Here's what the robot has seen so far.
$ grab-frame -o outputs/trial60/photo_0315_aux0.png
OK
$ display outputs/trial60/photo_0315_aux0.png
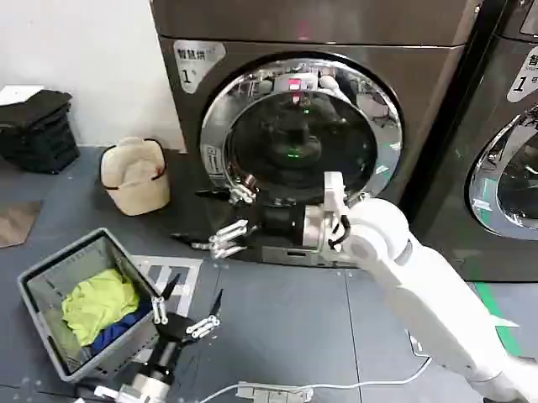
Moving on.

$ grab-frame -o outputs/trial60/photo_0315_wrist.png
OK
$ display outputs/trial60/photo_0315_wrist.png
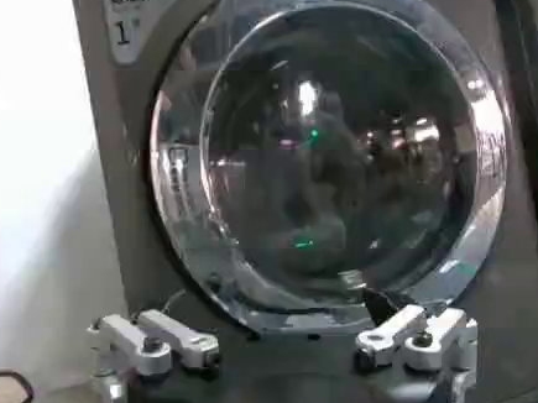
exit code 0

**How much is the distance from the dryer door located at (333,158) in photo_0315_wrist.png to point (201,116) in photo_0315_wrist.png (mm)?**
234

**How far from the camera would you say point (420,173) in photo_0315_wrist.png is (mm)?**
729

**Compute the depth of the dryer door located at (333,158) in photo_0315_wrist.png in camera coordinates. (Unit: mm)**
705

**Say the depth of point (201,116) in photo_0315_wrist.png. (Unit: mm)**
637

